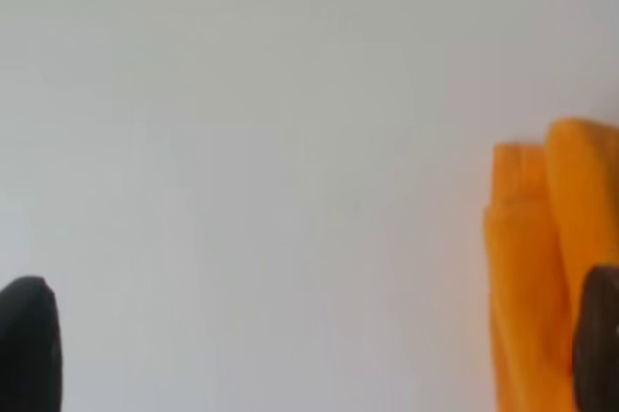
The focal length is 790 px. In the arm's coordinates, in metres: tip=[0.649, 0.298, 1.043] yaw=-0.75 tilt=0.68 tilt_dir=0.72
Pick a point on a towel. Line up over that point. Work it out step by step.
Towel: pixel (594, 223)
Going straight down, the gripper lands at: (248, 320)
Offset right in the image ≈ 0.165 m
Offset up in the image ≈ 0.044 m
Image right, in the arm's axes = (cos(yaw), sin(yaw)) = (cos(-0.75), sin(-0.75)) = (0.732, -0.682)
Image up, in the arm's axes = (-sin(yaw), cos(yaw)) = (0.682, 0.732)
Move = offset right × image right + offset up × image up = 0.165 × (0.732, -0.682) + 0.044 × (0.682, 0.732) = (0.151, -0.080) m
Goal = tip + move = (0.649, 0.298) + (0.151, -0.080) = (0.800, 0.218) m
Length of the move = √(0.151² + (-0.080)²) = 0.171 m
Lined up to begin with (within 0.02 m)? 0.171 ≥ 0.02, so no
